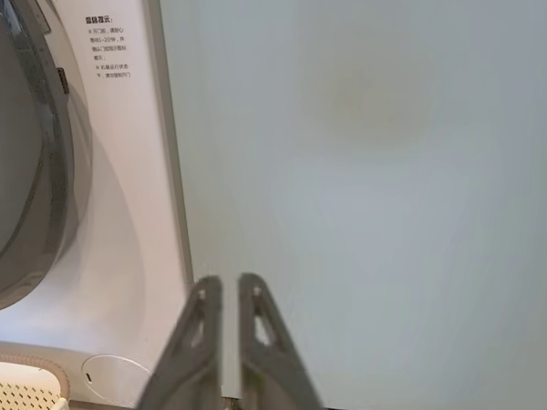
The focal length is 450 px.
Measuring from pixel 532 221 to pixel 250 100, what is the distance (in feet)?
0.874

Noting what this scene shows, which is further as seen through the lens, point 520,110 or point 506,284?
point 506,284

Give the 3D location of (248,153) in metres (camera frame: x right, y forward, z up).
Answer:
(-0.023, 0.392, 0.044)

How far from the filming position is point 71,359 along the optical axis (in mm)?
562

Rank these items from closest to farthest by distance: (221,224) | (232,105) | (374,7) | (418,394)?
(374,7), (232,105), (221,224), (418,394)

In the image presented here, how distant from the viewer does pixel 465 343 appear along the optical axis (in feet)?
1.596

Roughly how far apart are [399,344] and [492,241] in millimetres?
154

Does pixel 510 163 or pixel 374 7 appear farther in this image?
pixel 510 163

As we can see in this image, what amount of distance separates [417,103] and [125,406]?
0.548 metres

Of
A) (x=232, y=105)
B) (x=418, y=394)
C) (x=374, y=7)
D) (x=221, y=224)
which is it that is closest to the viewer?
(x=374, y=7)

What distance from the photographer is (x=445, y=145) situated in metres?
0.377

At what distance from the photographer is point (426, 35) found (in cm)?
33.6

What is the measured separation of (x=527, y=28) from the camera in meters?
0.330

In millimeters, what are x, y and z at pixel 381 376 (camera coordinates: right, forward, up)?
(125, 525, -202)

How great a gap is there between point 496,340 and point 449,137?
242mm

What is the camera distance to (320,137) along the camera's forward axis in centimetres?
38.0

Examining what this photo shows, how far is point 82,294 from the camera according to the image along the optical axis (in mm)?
497

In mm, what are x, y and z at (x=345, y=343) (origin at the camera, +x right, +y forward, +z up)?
(79, 501, -156)

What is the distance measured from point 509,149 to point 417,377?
11.17 inches

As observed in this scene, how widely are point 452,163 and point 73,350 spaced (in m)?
0.493

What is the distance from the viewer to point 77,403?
2.061ft

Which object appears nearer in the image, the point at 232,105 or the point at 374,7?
the point at 374,7

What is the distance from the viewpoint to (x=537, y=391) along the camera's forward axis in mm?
516
